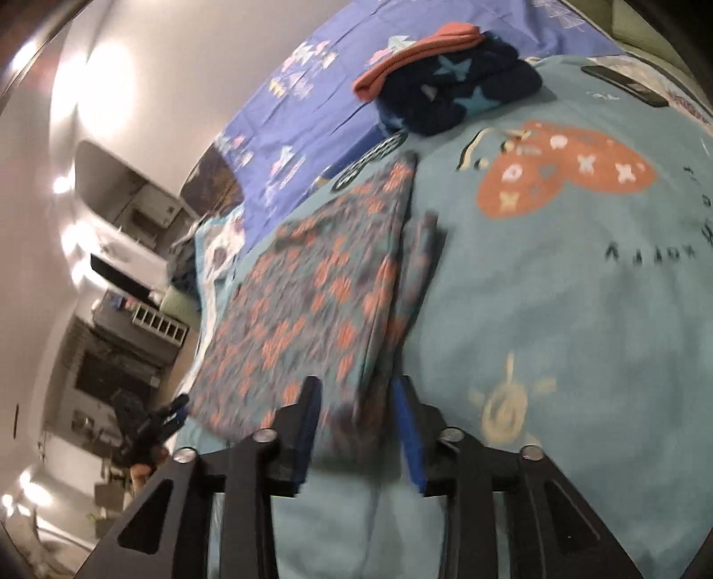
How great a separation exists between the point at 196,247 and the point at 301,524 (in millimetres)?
1341

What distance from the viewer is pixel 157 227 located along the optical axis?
9.941 feet

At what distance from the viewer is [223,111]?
3.298 ft

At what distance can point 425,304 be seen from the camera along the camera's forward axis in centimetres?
16.6

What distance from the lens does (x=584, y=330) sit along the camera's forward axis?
0.092 meters

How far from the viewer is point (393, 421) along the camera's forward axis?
13.8 centimetres

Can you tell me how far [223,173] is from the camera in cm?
113.0

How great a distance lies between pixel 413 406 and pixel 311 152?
2.781ft

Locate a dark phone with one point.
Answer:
(624, 84)

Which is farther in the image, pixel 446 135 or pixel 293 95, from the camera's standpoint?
pixel 293 95

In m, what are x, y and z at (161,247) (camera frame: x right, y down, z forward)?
(-2.703, -0.907, 2.978)

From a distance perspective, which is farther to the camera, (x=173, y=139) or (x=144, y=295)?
(x=144, y=295)

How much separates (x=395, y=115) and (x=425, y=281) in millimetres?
236

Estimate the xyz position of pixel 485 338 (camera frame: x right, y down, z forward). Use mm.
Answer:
(63, 13, 127)

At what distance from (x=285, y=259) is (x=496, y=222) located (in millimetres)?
239

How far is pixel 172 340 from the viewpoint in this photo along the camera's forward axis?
3.535 m

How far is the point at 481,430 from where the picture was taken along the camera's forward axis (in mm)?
107

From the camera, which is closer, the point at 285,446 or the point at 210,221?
the point at 285,446
